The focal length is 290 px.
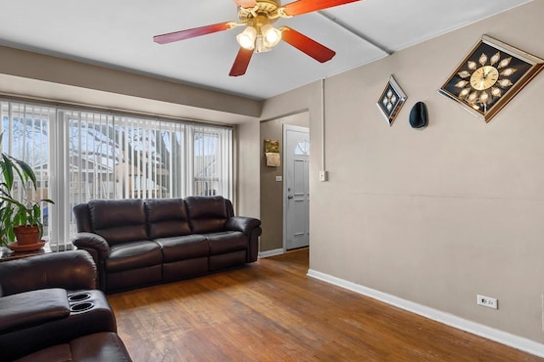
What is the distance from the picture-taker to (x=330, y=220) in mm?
3729

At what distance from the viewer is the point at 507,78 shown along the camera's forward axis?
2.35 meters

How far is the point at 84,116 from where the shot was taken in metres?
3.83

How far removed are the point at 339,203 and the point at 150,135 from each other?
2979 millimetres

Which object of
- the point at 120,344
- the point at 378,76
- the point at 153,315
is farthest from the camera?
the point at 378,76

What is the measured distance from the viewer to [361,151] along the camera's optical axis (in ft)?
11.2

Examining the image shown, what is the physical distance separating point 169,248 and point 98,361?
2.35 m

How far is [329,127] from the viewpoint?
3757 millimetres

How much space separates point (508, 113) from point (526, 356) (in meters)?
1.79

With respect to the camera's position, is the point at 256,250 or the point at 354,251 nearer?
the point at 354,251

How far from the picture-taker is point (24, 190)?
3.30 metres

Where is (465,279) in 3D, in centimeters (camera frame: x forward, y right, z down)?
(259, 164, 84)

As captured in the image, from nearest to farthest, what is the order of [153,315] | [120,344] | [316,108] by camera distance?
[120,344]
[153,315]
[316,108]

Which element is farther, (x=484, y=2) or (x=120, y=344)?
(x=484, y=2)

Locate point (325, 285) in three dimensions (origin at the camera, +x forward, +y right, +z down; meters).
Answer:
(3.59, 0.64, 1.26)

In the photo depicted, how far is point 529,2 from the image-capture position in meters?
2.26

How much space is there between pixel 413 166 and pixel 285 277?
6.75 feet

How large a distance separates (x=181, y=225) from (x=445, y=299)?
3.24 meters

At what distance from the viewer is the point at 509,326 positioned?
236cm

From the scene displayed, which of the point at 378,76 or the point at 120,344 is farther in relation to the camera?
the point at 378,76

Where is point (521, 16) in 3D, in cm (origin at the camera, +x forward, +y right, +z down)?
(230, 188, -124)

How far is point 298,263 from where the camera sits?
451 centimetres

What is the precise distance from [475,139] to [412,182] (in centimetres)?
64
